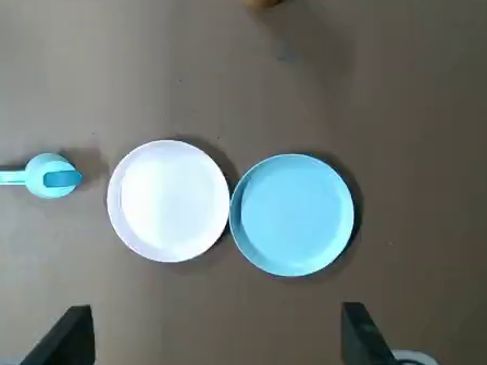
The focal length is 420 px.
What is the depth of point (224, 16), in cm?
61.7
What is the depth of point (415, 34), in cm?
60.9
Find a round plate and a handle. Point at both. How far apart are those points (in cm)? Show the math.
Round plate: at (169, 196), depth ~ 64.0 cm
Handle: at (54, 179), depth ~ 58.4 cm
Offset in the image plane ~ 15.2 cm
Depth offset = 64.0 - 58.4 = 5.6 cm
Straight-line distance = sqrt(offset in the image plane**2 + depth offset**2) = sqrt(15.2**2 + 5.6**2) = 16.2 cm
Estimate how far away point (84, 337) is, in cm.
13.1
